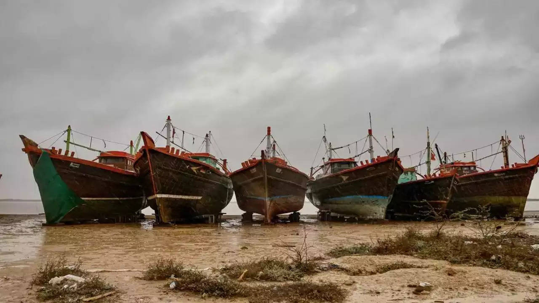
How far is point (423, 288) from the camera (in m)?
4.215
